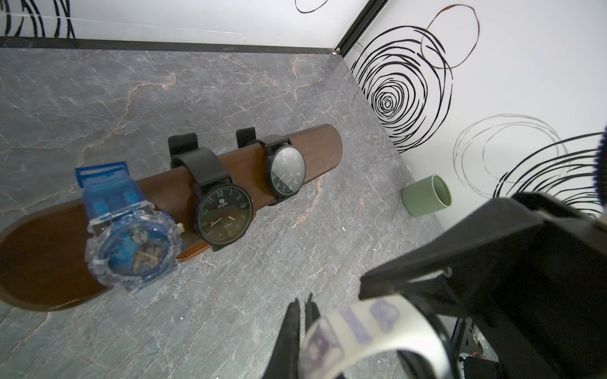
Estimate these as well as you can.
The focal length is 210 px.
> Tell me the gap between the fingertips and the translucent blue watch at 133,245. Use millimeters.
about 87 mm
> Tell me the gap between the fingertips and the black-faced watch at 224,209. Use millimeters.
about 78 mm
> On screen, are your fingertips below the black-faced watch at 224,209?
yes
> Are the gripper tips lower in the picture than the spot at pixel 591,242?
yes
